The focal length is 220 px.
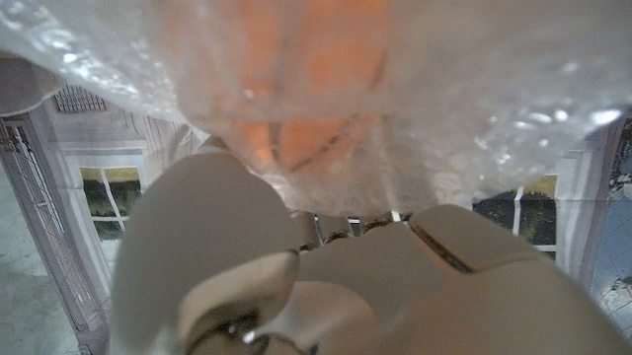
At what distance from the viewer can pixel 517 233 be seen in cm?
41.3

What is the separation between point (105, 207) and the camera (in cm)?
57.5

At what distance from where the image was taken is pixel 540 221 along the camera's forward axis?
1.358ft

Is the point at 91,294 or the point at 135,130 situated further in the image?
the point at 91,294

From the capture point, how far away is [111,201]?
1.860 feet

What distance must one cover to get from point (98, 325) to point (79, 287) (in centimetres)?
13.7

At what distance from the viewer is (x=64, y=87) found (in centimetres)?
50.7

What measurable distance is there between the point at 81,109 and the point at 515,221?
3.121 ft

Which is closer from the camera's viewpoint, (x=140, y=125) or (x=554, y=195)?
(x=554, y=195)

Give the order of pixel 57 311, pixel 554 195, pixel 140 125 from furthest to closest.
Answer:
1. pixel 57 311
2. pixel 140 125
3. pixel 554 195

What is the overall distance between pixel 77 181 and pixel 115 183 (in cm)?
11.1

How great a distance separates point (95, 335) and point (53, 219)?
38.5 cm

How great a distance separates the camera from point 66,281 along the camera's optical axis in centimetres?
66.4

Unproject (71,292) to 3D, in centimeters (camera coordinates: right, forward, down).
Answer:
(-73.6, 67.5, 30.7)

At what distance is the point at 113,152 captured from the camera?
527mm

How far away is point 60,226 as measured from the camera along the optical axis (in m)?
0.611

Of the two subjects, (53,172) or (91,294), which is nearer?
(53,172)

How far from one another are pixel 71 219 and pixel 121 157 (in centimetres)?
26.2

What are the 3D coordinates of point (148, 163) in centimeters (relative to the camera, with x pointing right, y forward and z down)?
(-39.3, 53.1, -4.6)

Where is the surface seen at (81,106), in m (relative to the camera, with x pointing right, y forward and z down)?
(-0.535, 0.511, -0.164)

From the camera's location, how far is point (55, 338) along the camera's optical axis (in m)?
0.771

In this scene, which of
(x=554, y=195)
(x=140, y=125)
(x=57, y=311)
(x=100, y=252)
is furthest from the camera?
(x=57, y=311)

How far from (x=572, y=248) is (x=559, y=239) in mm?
40
